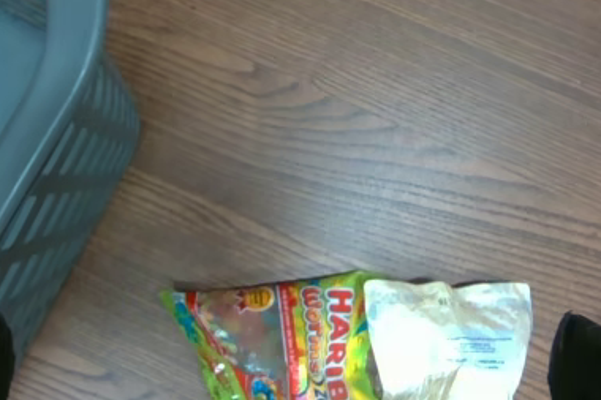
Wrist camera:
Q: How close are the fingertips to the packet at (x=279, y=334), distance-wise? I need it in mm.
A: 309 mm
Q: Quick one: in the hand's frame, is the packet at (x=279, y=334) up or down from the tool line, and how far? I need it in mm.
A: 216 mm down
